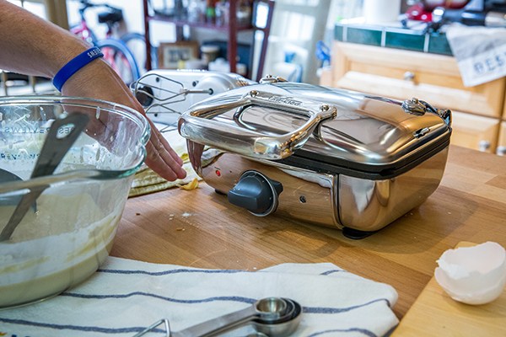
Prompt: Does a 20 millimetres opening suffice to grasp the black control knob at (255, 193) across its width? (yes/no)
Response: No

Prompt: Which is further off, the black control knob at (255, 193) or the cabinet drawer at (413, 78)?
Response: The cabinet drawer

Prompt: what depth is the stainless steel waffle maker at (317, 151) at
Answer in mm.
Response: 940 millimetres

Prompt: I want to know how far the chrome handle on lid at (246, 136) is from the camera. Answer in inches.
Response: 35.5 inches

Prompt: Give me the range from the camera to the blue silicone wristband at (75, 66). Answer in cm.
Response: 103.6 centimetres

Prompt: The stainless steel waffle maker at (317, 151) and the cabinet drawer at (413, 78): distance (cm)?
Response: 135.4 centimetres

